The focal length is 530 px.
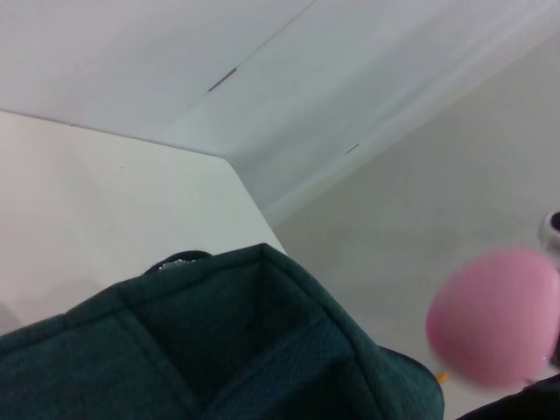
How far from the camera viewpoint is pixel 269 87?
27.33 inches

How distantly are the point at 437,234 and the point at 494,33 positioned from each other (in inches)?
23.20

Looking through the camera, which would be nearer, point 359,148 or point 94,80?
point 94,80

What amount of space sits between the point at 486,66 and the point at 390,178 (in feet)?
1.230

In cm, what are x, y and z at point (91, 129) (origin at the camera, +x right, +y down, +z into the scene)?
(-18.9, -8.5, 55.6)

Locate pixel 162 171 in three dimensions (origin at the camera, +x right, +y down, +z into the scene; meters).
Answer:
(-0.134, -0.048, 0.639)

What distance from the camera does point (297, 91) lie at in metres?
0.759

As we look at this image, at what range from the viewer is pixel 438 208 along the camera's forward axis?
57.07 inches

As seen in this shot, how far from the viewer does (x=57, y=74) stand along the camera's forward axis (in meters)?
0.449

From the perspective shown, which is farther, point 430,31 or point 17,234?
point 430,31

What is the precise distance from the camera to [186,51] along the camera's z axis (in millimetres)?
519

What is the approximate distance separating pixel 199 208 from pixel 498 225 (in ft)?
3.359

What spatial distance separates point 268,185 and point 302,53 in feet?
1.603

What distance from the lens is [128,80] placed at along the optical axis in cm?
51.1

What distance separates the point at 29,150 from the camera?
451mm

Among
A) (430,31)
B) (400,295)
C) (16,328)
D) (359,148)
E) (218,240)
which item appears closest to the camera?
(16,328)

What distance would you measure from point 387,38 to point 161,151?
0.360 metres

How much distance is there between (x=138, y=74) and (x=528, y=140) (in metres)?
1.172

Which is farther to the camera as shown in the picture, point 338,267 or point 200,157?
point 338,267

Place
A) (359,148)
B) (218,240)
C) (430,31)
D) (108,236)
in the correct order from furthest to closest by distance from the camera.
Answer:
1. (359,148)
2. (430,31)
3. (218,240)
4. (108,236)

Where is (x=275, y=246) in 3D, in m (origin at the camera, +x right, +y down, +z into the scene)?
(0.001, 0.053, 0.826)

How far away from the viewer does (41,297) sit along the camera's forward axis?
0.365 m

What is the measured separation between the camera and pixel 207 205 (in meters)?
0.696
